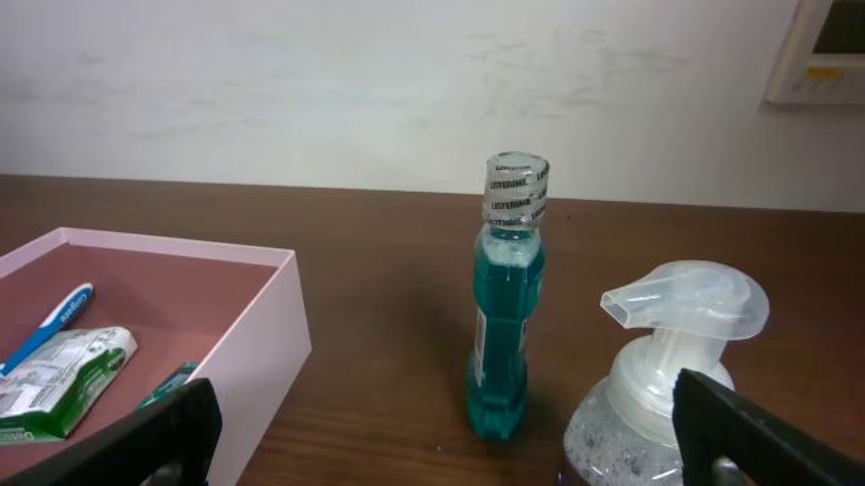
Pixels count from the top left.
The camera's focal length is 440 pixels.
After mirroring the image horizontally, which of the two has the smaller x coordinate, the blue toothbrush at 70,305 or the small bottle at 695,299?
A. the blue toothbrush B. the small bottle
B. the small bottle
If the small bottle at 695,299 is dragged toward the blue toothbrush at 70,305, which side of the small bottle at 695,299 trails, right or left?
A. right B. left
A. right
